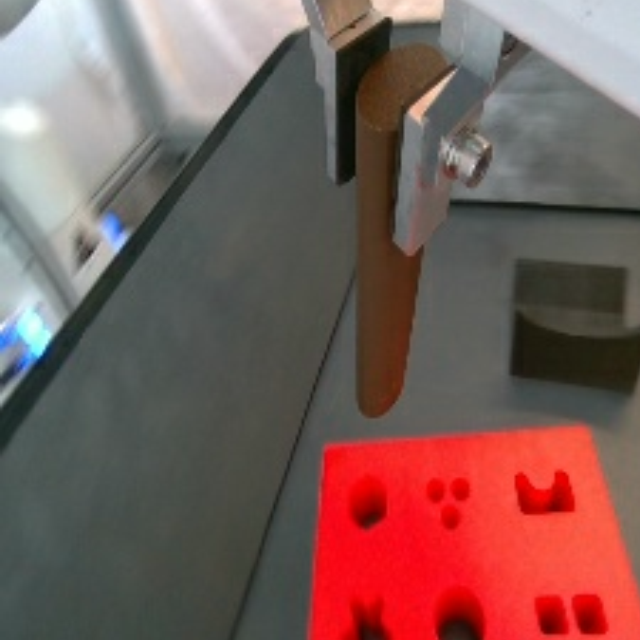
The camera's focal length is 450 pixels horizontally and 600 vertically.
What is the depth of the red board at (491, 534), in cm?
34.0
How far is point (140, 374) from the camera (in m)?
0.389
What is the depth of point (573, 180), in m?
0.605
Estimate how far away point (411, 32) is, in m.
0.686
